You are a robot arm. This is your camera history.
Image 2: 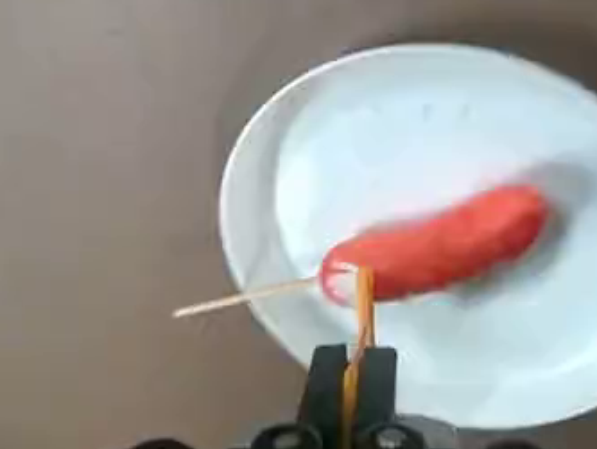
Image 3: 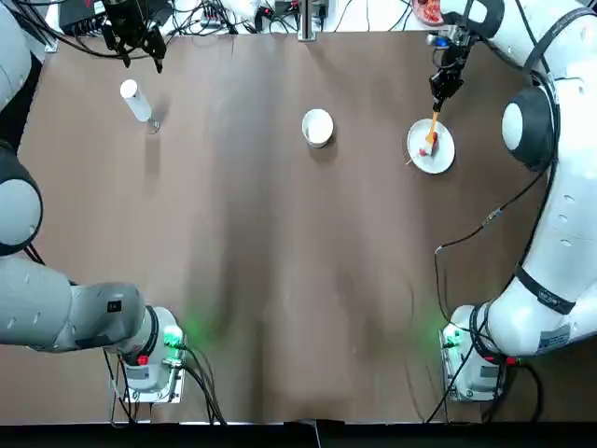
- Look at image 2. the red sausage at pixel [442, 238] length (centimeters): 9
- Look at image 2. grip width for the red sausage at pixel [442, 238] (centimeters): 3
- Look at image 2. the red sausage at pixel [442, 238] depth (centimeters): 26
